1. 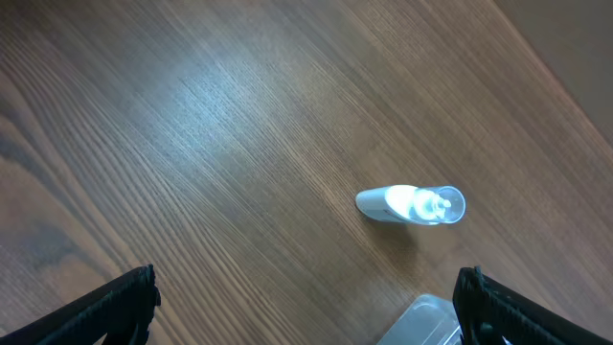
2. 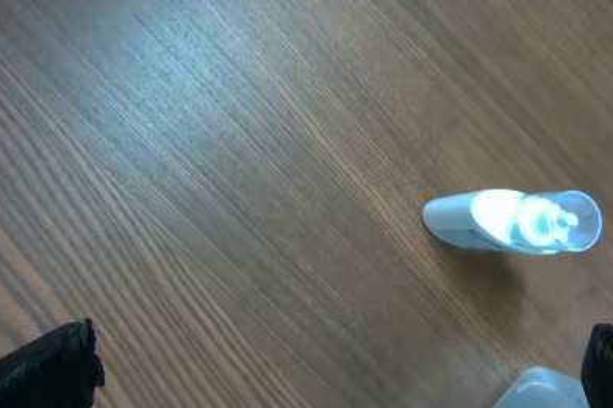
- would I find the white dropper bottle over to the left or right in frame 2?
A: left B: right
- B: right
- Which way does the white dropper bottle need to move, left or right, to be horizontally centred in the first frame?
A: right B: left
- B: left
